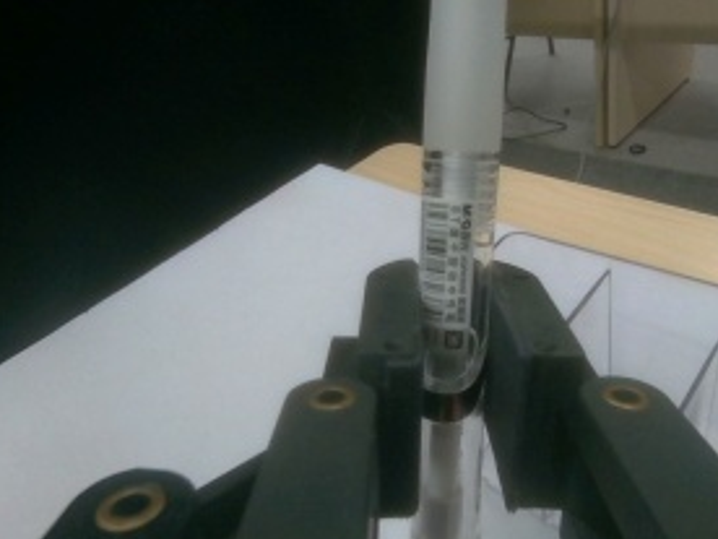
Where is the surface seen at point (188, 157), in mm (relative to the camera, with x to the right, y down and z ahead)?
(-330, -218, 1126)

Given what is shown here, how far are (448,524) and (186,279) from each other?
1.314 feet

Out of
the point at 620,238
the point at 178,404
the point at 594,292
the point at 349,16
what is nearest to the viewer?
the point at 594,292

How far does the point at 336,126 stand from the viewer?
4.625 feet

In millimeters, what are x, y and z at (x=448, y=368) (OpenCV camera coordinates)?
(14, 15, 87)

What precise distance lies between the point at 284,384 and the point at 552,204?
0.846ft

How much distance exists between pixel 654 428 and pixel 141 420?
338mm

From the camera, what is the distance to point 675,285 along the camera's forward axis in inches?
7.46

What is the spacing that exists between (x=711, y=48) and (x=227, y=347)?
7.861 feet

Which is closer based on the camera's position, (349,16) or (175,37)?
(175,37)

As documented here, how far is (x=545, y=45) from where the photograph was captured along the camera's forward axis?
2.480 m

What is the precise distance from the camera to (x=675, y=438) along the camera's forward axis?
0.059 meters

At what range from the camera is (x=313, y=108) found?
4.397ft

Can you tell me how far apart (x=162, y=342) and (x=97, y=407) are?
5.8cm

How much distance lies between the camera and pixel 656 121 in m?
1.758

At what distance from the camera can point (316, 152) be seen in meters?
1.374

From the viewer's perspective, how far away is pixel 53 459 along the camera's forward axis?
1.121ft

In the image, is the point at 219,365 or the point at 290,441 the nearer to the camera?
the point at 290,441

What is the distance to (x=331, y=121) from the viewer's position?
1.391 meters

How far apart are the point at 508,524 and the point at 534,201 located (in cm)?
28.5

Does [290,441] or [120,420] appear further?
[120,420]

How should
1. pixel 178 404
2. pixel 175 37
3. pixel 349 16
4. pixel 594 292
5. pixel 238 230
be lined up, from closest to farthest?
pixel 594 292, pixel 178 404, pixel 238 230, pixel 175 37, pixel 349 16

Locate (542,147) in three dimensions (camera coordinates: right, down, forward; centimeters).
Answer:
(60.0, -40.0, 181.0)
